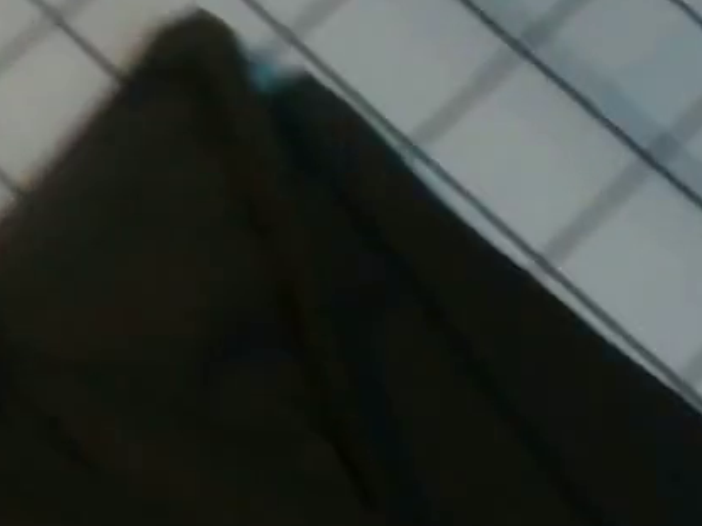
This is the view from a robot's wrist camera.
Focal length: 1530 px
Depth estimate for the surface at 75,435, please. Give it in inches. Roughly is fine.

It's roughly 14 inches from the lens.

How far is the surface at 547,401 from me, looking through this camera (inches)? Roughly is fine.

About 15 inches from the camera.

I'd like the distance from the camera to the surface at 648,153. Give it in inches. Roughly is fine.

About 16 inches.

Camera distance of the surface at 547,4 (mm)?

Roughly 412 millimetres from the viewpoint.

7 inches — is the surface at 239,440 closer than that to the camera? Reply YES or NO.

NO

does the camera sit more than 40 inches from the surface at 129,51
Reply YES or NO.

NO

